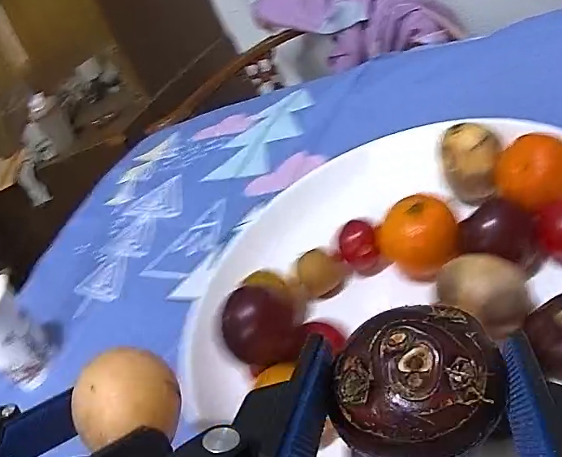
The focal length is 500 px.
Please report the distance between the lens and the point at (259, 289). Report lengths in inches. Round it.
9 inches
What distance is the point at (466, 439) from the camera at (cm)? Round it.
10 centimetres
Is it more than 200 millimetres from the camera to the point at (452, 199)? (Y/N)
Y
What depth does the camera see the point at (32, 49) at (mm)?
1704 millimetres
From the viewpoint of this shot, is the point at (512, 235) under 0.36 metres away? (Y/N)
Y
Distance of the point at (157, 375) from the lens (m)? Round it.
0.19 metres
